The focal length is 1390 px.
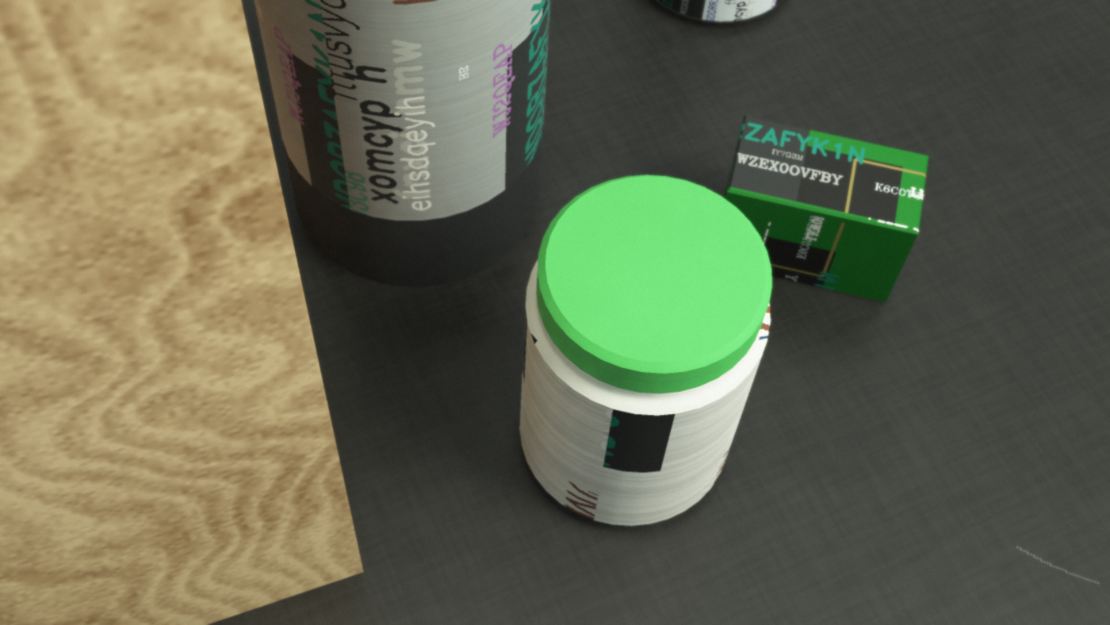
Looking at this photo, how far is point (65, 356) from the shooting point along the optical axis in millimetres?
273

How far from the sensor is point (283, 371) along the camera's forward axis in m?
0.308

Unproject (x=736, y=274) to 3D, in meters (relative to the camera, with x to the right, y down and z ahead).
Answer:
(0.048, -0.010, 0.364)

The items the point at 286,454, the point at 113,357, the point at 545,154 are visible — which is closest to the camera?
the point at 113,357

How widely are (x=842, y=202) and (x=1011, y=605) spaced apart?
136mm

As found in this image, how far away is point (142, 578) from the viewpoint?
1.216 feet

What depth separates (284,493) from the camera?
359 mm

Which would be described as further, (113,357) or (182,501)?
(182,501)

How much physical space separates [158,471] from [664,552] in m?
0.169

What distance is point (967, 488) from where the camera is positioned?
44.7 cm

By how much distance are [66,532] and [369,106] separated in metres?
0.143

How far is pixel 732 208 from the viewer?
0.375m

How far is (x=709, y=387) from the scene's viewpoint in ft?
1.200

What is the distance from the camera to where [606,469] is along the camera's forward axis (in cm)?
39.7

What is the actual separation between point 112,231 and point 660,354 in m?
0.150

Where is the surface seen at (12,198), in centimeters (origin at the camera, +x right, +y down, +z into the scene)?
(-9.0, -1.9, 23.1)

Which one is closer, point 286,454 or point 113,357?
point 113,357
